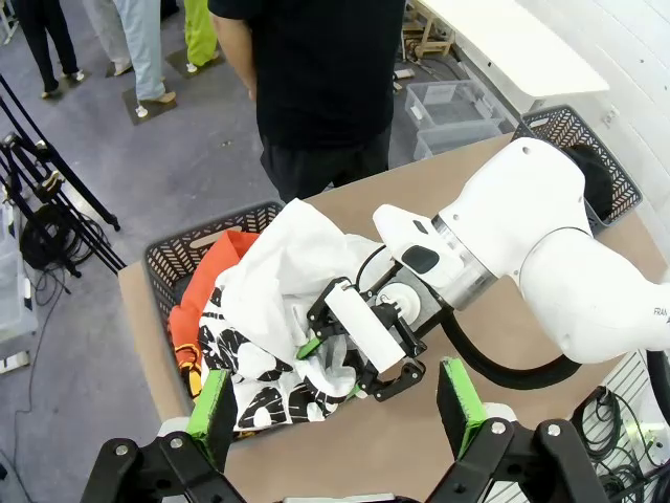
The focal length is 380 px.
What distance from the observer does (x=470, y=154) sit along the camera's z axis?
0.80 metres

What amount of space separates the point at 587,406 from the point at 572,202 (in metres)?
0.69

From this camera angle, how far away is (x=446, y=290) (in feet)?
1.06

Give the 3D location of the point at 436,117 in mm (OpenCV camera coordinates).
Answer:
(615, -796, 2090)

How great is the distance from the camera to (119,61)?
2.01 metres

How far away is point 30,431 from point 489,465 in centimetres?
183.4

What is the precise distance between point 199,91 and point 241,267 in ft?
6.72

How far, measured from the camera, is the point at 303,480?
0.49 m

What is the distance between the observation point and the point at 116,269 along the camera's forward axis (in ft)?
4.54

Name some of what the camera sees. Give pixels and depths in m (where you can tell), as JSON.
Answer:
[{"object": "basket", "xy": [173, 262], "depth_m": 0.553}, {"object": "desk", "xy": [441, 199]}]

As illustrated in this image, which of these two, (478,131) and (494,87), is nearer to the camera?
(478,131)

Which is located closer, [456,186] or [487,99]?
[456,186]

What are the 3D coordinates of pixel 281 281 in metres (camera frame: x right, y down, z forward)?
(-0.053, 0.030, 0.391)

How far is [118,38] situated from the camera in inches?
73.03

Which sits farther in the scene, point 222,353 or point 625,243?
point 625,243

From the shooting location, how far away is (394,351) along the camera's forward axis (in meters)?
0.28

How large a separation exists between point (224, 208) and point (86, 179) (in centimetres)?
83.6

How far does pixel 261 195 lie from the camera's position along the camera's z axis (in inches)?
68.15
